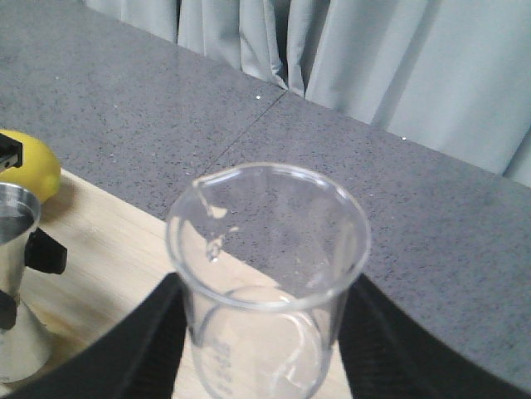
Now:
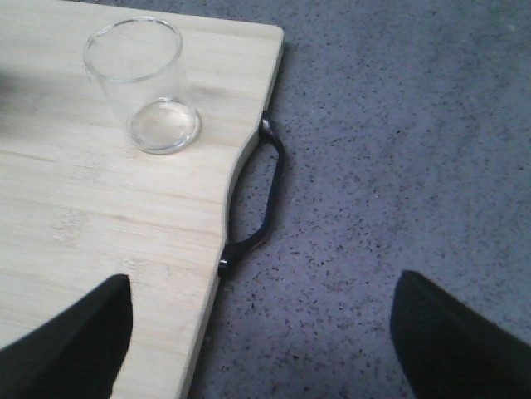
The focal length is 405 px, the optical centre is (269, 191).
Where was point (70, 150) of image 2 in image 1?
out of view
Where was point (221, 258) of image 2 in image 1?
out of view
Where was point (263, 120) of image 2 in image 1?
out of view
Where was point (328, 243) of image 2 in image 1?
out of view
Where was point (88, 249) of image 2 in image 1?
out of view
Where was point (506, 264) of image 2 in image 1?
out of view
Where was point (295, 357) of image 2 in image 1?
out of view
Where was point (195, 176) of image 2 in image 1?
out of view
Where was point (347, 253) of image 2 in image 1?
out of view
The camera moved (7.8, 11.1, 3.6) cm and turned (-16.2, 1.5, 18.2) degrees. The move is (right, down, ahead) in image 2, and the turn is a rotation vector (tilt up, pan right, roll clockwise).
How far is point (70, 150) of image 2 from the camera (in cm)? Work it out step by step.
In image 1: out of view, so can't triangulate
Depth by eye ~ 24.5 cm
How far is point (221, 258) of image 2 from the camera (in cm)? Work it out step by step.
In image 1: out of view, so can't triangulate
Depth by eye ~ 21.0 cm
